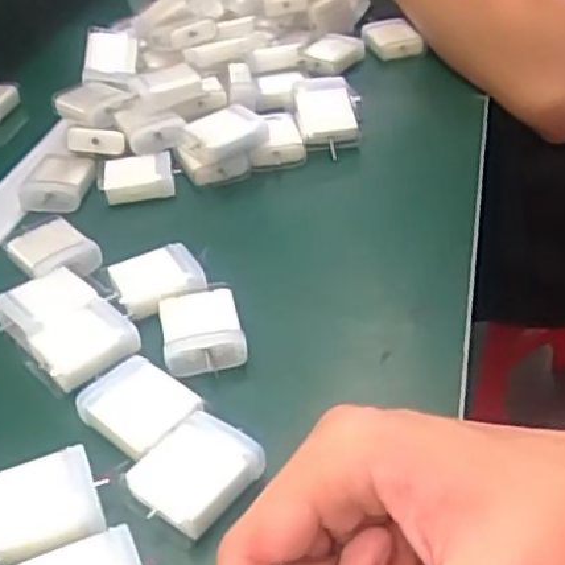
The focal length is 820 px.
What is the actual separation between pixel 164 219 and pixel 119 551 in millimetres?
264

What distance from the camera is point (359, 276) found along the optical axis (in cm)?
49.2

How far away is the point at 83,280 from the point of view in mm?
468

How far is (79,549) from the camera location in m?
0.325

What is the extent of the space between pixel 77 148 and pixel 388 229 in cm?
22.4

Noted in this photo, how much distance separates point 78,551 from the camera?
32.5 cm

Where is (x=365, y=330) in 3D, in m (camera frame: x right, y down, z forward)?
(0.044, 0.026, 0.447)

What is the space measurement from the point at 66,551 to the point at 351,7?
62.0cm

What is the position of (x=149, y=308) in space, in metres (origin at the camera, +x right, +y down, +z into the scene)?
(-0.073, 0.014, 0.454)

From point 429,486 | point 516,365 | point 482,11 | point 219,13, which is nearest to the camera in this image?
point 429,486

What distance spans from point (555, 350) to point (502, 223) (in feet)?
2.209

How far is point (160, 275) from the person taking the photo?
46.7 centimetres

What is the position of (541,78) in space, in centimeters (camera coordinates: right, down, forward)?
(18.9, -14.9, 60.7)

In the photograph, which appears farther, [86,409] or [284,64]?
[284,64]

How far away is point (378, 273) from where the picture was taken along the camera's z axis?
19.49 inches

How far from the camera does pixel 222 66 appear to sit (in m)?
0.657

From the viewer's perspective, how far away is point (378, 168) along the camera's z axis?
595 mm

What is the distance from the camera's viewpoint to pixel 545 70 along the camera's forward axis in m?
0.604

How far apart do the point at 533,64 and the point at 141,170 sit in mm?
296

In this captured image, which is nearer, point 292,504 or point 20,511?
point 292,504

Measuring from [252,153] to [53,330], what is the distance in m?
0.211

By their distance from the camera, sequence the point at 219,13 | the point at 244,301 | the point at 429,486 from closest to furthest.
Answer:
the point at 429,486 → the point at 244,301 → the point at 219,13

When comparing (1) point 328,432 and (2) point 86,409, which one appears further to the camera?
(2) point 86,409
